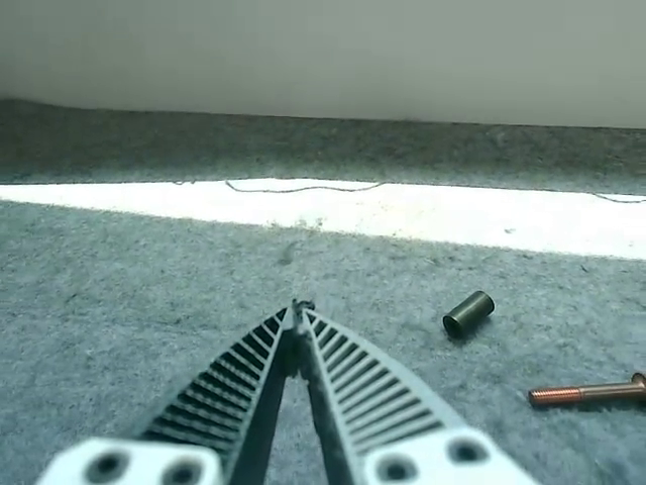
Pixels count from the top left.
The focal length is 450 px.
[request] I'm about to grab the short black sleeve. How wide is it, in millimeters?
[reply] 17 mm
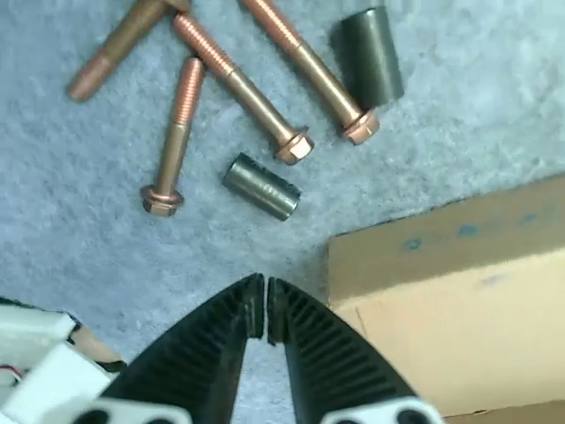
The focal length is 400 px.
[request] I'm about to grab the sleeve. How wide is it?
1) 16 mm
2) 31 mm
3) 116 mm
4) 60 mm
[reply] 1
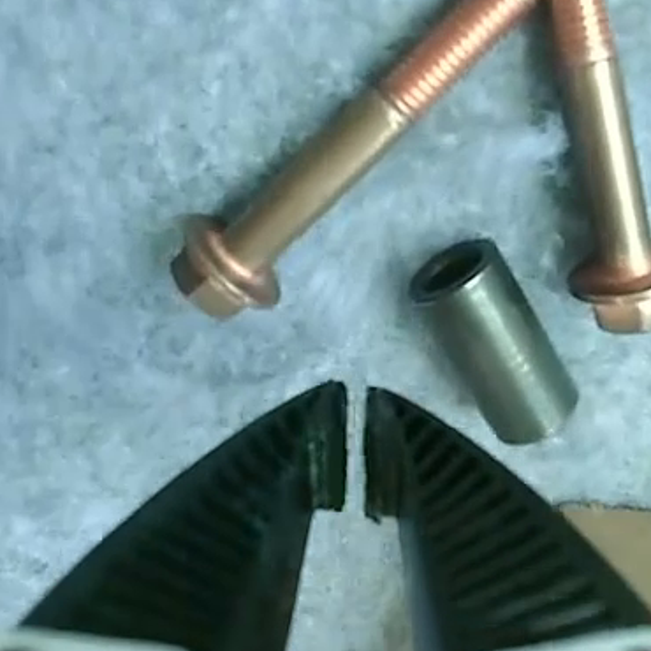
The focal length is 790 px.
[request] I'm about to grab the grey sleeve. How wide is it?
1) 17 mm
2) 31 mm
[reply] 1
